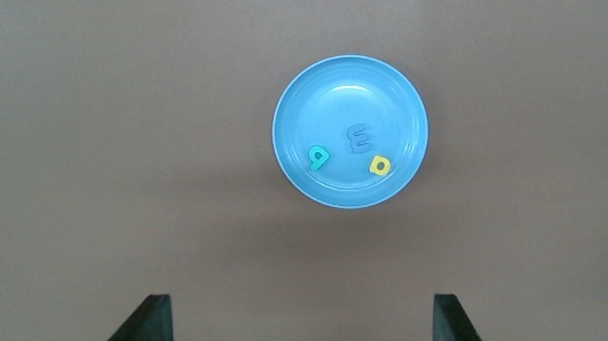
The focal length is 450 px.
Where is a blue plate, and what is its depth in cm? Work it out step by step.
Location: (349, 123)
Endpoints: (296, 77), (405, 186)
Size in the image = √((405 − 296)² + (186 − 77)²) = 154 px
Actual size ≈ 19.7 cm
Distance = focal length × actual size / size in the image = 450 × 19.7 / 154 = 57.6 cm
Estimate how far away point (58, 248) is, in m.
0.602
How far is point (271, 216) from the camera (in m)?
0.600
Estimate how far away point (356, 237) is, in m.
0.606
